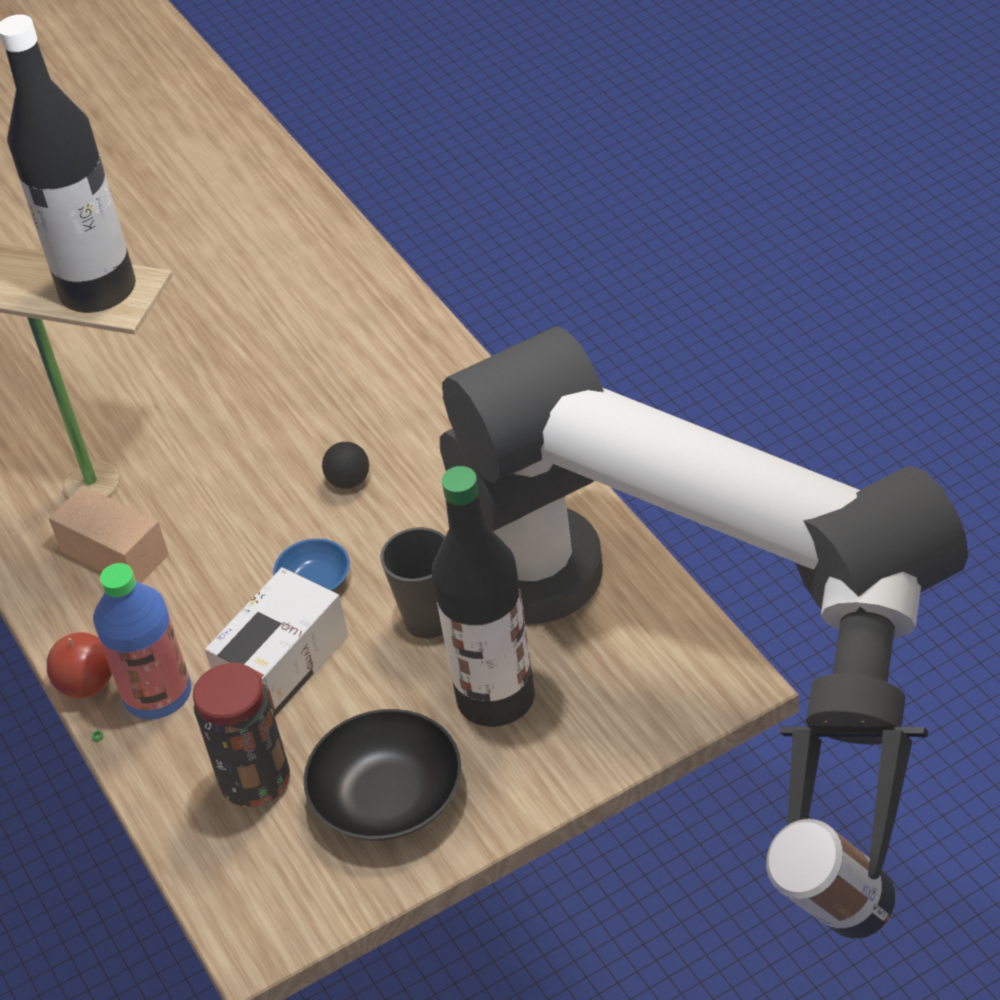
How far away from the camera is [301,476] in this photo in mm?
2325

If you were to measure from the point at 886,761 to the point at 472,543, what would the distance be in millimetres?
401

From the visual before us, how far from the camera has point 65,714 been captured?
7.008 feet

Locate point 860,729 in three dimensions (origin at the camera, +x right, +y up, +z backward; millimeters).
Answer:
(303, -193, -1843)

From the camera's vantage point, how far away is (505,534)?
2.10 meters

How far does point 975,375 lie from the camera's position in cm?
329.7

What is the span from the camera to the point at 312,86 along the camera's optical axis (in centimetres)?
397.4

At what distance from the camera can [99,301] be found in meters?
2.08

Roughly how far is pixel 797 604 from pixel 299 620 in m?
1.10

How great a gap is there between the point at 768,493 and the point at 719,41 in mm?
2203

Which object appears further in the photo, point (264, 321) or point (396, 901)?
point (264, 321)

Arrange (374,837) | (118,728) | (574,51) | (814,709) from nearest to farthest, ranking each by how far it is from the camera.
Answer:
(814,709) → (374,837) → (118,728) → (574,51)

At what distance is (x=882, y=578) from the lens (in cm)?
186.3

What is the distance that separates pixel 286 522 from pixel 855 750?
941 mm

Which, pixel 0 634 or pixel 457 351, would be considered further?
pixel 0 634

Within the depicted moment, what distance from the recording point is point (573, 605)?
2.15 m

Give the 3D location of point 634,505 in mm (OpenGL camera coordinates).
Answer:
(196, -8, -3188)
